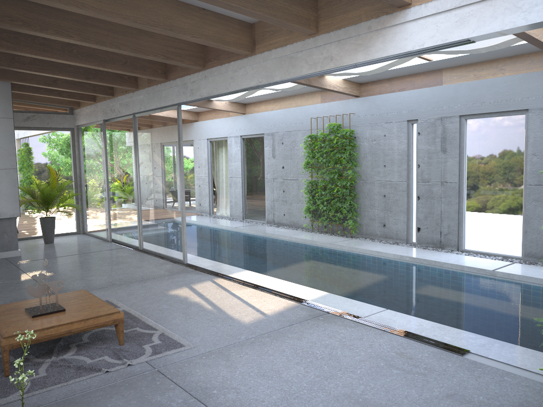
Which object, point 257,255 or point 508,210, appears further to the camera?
point 257,255

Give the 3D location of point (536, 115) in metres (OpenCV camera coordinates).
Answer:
(4.20, -1.39, 7.46)

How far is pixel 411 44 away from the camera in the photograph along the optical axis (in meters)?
4.28

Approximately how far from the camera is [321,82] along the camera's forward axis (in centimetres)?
949

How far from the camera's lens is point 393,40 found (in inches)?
174

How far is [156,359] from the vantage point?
4255mm

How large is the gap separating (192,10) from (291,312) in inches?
145

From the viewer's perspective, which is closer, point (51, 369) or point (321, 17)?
point (51, 369)

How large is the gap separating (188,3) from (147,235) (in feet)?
16.7

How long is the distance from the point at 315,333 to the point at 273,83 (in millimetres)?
3068

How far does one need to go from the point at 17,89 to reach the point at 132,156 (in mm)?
2658

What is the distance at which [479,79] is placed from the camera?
8.23 metres

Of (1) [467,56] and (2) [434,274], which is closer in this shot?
(2) [434,274]

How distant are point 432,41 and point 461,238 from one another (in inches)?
212

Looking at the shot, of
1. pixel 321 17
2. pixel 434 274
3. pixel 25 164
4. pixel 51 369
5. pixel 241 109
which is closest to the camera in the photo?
pixel 51 369

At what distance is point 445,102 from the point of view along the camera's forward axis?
8.64m

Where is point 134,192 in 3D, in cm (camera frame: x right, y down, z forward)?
(-279, -23, 961)

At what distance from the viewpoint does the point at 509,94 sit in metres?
7.76

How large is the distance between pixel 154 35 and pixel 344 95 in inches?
209

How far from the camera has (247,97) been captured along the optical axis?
1243 cm

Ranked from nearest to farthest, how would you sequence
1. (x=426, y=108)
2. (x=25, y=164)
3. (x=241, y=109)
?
(x=426, y=108), (x=25, y=164), (x=241, y=109)

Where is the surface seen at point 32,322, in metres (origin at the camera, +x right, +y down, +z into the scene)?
(-2.17, 1.08, 4.26)

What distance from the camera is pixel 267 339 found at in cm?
465
